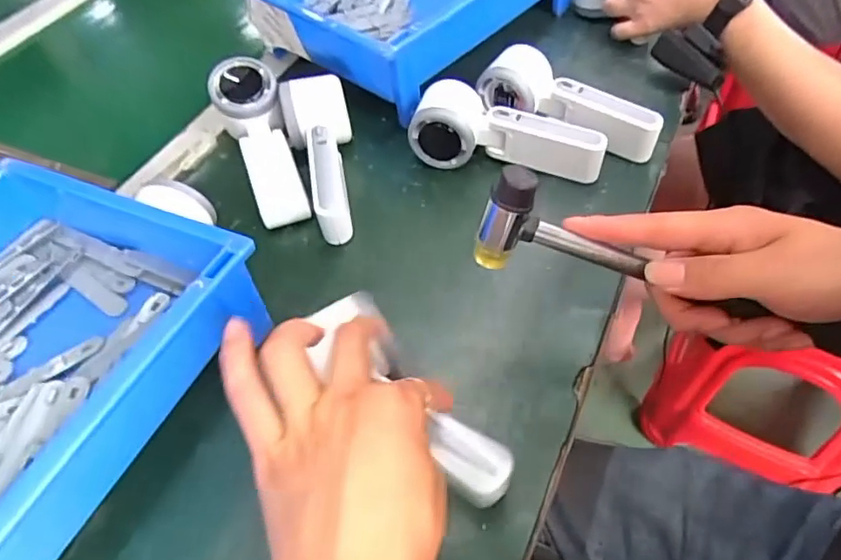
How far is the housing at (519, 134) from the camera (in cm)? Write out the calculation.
Opposite edges: (413, 113), (596, 180)
True size ~ 17.0 cm
Apparent size = sqrt((596 - 413)**2 + (180 - 113)**2) = 195 px
Focal length ~ 550 px
Distance = focal length * true size / apparent size = 550 * 17.0 / 195 = 47.9 cm
